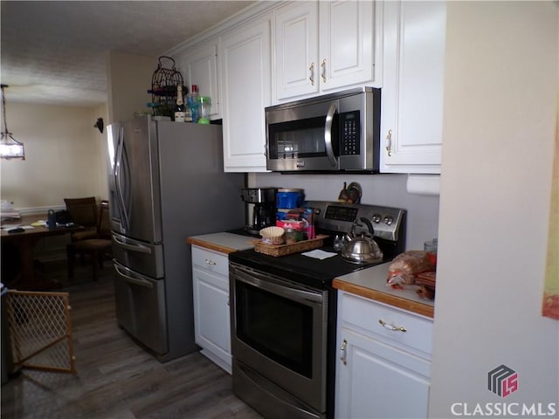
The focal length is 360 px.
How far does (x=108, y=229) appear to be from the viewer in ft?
16.3

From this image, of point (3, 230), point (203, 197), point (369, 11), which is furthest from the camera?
point (3, 230)

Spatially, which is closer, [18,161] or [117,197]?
[117,197]

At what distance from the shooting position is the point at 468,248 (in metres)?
0.87

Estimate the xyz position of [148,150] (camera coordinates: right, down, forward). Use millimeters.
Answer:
(-849, -383, 2357)

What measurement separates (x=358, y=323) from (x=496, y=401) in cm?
68

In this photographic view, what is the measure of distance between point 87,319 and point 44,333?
373mm

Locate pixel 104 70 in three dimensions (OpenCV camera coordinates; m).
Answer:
(-1.74, -1.38, 3.60)

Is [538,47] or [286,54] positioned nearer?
[538,47]

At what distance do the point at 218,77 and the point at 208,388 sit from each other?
2.08 m

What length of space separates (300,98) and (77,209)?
4.47 meters

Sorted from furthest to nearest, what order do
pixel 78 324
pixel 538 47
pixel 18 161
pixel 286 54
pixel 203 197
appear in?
pixel 18 161 → pixel 78 324 → pixel 203 197 → pixel 286 54 → pixel 538 47

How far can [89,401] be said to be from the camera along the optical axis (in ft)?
6.87

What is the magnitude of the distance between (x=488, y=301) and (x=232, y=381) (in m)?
1.72

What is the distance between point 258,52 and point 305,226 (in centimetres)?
112

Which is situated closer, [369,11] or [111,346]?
[369,11]

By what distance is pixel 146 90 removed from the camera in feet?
10.7

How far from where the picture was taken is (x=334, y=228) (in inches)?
84.7

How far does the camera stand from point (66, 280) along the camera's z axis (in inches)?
175

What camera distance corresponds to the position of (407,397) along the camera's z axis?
1.34 m

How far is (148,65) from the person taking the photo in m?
3.24

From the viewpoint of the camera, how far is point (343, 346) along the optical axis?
1.53m

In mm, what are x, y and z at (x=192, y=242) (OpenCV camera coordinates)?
(-596, 224, 2484)
